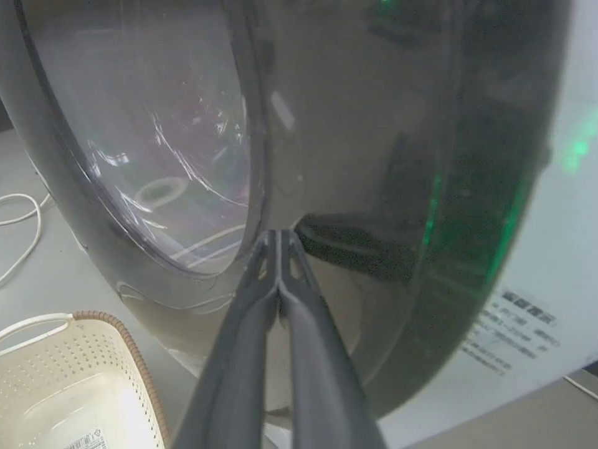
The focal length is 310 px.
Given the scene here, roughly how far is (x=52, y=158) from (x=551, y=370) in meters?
0.444

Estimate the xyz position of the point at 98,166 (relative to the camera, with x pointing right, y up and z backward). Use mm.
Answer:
(-224, 65, -319)

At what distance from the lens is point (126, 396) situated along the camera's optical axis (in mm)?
471

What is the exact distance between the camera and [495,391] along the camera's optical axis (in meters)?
0.157

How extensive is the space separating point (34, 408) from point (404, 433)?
0.545 m

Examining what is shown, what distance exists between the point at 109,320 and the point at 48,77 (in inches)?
12.31

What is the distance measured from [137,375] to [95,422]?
133 mm

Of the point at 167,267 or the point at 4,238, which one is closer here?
the point at 167,267

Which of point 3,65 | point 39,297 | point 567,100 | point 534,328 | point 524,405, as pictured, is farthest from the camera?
point 524,405

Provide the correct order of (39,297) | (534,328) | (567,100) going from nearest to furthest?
(567,100) → (534,328) → (39,297)

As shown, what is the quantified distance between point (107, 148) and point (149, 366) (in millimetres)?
392

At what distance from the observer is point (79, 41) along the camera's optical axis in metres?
0.261

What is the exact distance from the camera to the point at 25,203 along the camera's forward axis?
2.306 feet

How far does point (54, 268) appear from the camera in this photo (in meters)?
0.599

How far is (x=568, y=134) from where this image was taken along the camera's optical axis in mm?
95

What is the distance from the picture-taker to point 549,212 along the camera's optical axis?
0.352ft

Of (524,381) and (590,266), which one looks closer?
(590,266)

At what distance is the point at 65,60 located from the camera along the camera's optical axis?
0.271m

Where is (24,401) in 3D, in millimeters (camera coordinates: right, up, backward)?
(-419, -273, -413)

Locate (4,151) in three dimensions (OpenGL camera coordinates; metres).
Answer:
(-0.900, 0.225, -0.824)

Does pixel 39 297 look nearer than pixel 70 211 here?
No

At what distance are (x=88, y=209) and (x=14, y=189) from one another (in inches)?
26.39

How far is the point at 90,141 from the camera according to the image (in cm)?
31.2
